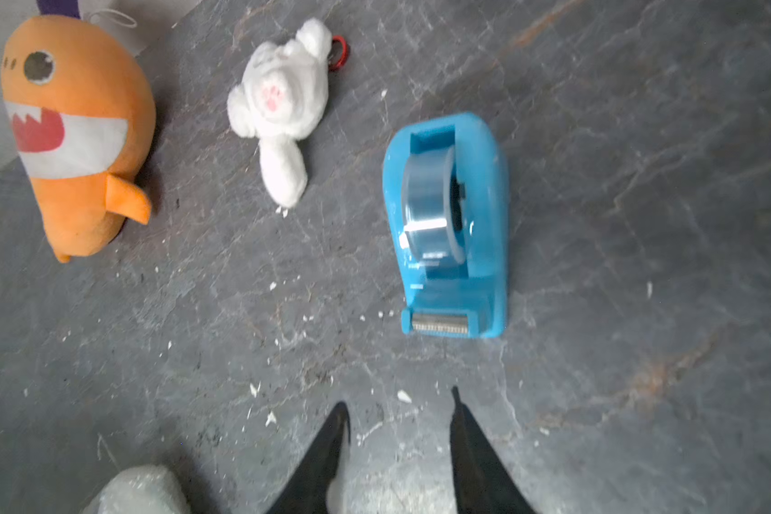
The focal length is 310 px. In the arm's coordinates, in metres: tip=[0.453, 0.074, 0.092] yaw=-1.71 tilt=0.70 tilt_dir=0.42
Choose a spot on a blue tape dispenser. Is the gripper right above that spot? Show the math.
Blue tape dispenser: pixel (445, 166)
Where the gripper would land: (467, 358)
Offset right in the picture ≈ 0.005 m (measured parallel to the ground, though from here the point appears left of the landing spot)
Offset up in the picture ≈ 0.082 m
Picture right, in the arm's axes = (cos(yaw), sin(yaw)) = (cos(-1.71), sin(-1.71)) = (-0.139, -0.990)
Picture up, in the arm's axes = (-sin(yaw), cos(yaw)) = (0.990, -0.139)
Move = offset right × picture right + offset up × picture up = 0.005 × (-0.139, -0.990) + 0.082 × (0.990, -0.139) = (0.080, -0.016) m
New position = tip + move = (0.453, 0.074) + (0.080, -0.016) = (0.533, 0.058) m
Length of the move = √(0.080² + (-0.016)²) = 0.082 m
Lined up (within 0.02 m)? 0.082 ≥ 0.02, so no
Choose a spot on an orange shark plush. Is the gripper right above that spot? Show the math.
Orange shark plush: pixel (75, 88)
Where the gripper would land: (467, 358)
Offset right in the picture ≈ -0.273 m
Offset up in the picture ≈ 0.172 m
Picture right, in the arm's axes = (cos(yaw), sin(yaw)) = (cos(-1.71), sin(-1.71)) = (-0.139, -0.990)
Picture up, in the arm's axes = (-sin(yaw), cos(yaw)) = (0.990, -0.139)
Move = offset right × picture right + offset up × picture up = -0.273 × (-0.139, -0.990) + 0.172 × (0.990, -0.139) = (0.208, 0.246) m
New position = tip + move = (0.453, 0.074) + (0.208, 0.246) = (0.661, 0.320) m
Length of the move = √(0.208² + 0.246²) = 0.322 m
Lined up (within 0.02 m)? 0.322 ≥ 0.02, so no
